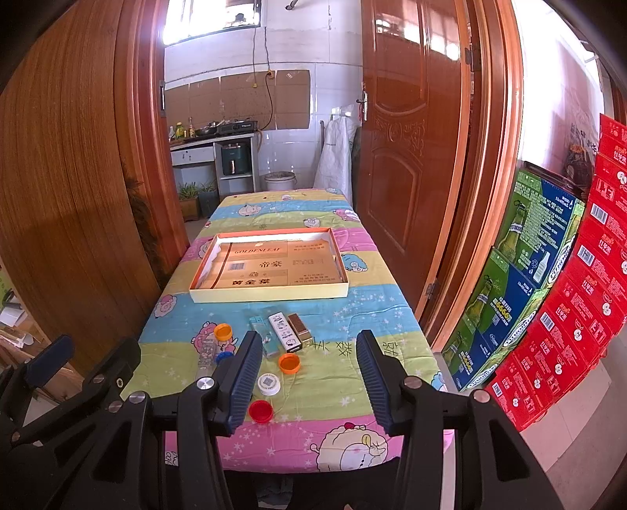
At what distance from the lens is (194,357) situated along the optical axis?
33.0cm

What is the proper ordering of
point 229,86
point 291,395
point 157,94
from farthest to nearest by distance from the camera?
1. point 229,86
2. point 157,94
3. point 291,395

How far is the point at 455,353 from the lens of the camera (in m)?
0.799

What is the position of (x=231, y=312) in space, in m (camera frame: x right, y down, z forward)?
(-0.144, 0.068, 0.414)

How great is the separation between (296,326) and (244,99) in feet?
7.938

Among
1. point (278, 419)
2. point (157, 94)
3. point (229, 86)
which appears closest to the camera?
point (278, 419)

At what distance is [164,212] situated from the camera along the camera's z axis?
492mm

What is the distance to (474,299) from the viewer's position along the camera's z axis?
69.7cm

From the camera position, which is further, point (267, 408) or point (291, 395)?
point (291, 395)

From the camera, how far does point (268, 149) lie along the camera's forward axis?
7.157ft

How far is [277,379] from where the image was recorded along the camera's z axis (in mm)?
297

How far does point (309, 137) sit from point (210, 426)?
8.392 feet

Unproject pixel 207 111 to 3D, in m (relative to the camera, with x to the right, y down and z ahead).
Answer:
(-1.053, -1.647, 1.853)

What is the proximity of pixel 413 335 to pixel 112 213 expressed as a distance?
0.560 metres

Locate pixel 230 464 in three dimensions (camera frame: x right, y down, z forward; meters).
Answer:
(-0.099, 0.233, 0.213)

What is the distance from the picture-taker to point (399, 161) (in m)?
0.910

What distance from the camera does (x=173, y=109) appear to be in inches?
69.08

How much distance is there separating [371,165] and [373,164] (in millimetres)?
22

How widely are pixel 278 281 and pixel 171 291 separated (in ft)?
0.782

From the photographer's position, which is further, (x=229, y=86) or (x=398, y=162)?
(x=229, y=86)

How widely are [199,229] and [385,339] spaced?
1925 millimetres

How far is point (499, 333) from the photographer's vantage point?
559mm

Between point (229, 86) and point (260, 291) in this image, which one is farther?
point (229, 86)
